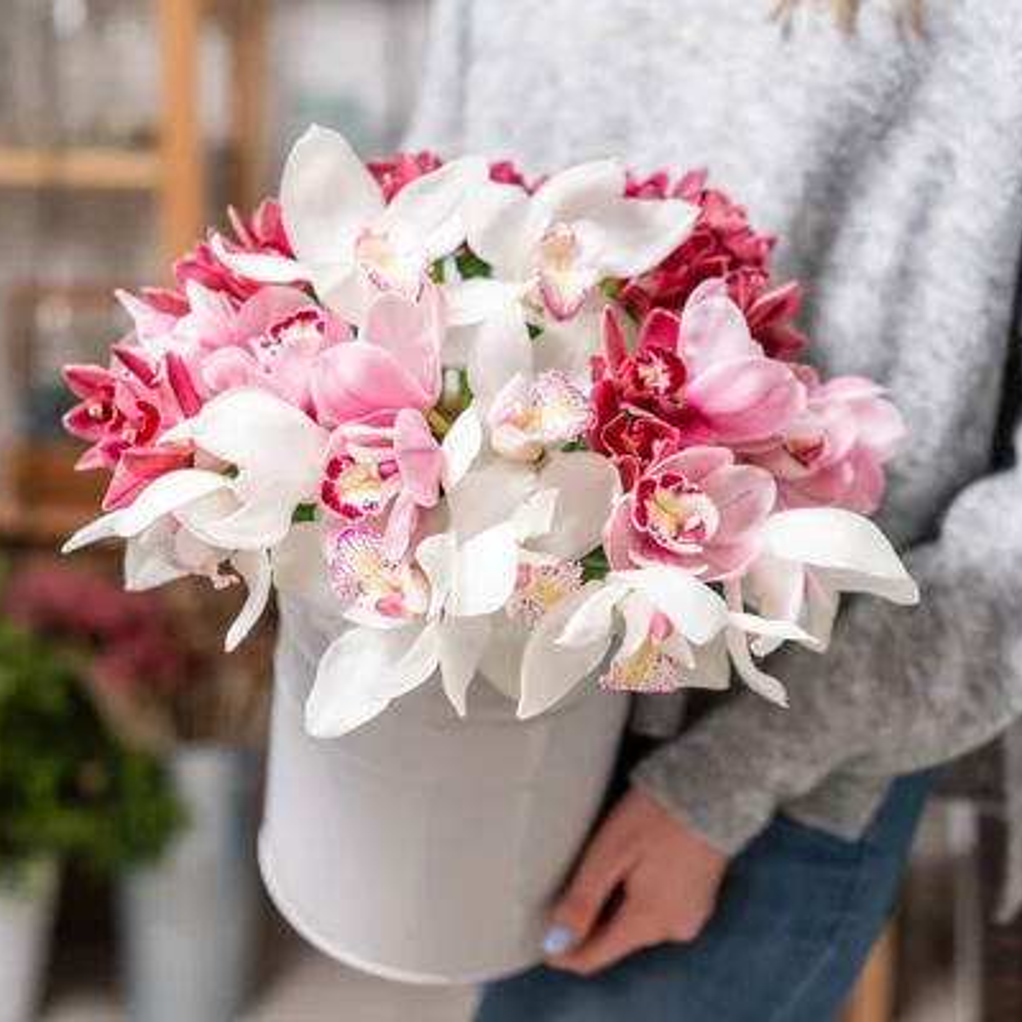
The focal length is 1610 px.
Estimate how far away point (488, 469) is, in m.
0.70
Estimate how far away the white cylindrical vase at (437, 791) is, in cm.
83.1
